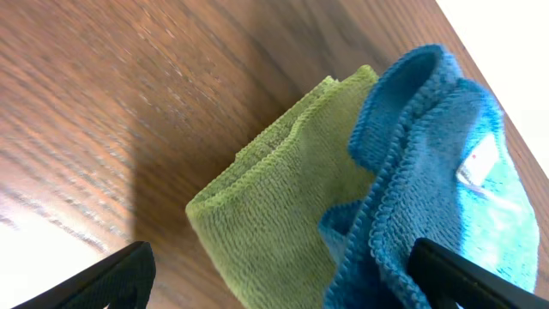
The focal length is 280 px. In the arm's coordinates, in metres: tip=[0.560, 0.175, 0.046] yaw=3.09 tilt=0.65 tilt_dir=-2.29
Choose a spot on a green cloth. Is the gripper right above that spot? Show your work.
Green cloth: at (292, 175)
Going straight down, the gripper lands at: (250, 237)
Gap right in the picture ~ 0.019 m
Gap up in the picture ~ 0.026 m
Picture right, in the arm's axes = (cos(yaw), sin(yaw)) = (cos(3.09), sin(3.09)) = (-0.999, 0.052)
Picture up, in the arm's axes = (-sin(yaw), cos(yaw)) = (-0.052, -0.999)
Move = gap right * picture right + gap up * picture up = 0.019 * (-0.999, 0.052) + 0.026 * (-0.052, -0.999) = (-0.020, -0.025) m
Goal = tip + move = (0.560, 0.175) + (-0.020, -0.025) = (0.540, 0.150) m
Length of the move = sqrt((-0.020)**2 + (-0.025)**2) = 0.032 m
Lined up (within 0.02 m)? 0.032 >= 0.02, so no
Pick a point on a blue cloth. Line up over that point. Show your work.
Blue cloth: at (430, 112)
Going straight down, the gripper lands at: (250, 237)
Gap right in the picture ~ 0.055 m
Gap up in the picture ~ 0.051 m
Picture right, in the arm's axes = (cos(yaw), sin(yaw)) = (cos(3.09), sin(3.09)) = (-0.999, 0.052)
Picture up, in the arm's axes = (-sin(yaw), cos(yaw)) = (-0.052, -0.999)
Move = gap right * picture right + gap up * picture up = 0.055 * (-0.999, 0.052) + 0.051 * (-0.052, -0.999) = (-0.058, -0.048) m
Goal = tip + move = (0.560, 0.175) + (-0.058, -0.048) = (0.502, 0.127) m
Length of the move = sqrt((-0.058)**2 + (-0.048)**2) = 0.075 m
Lined up before the move (within 0.02 m)? 0.075 >= 0.02, so no
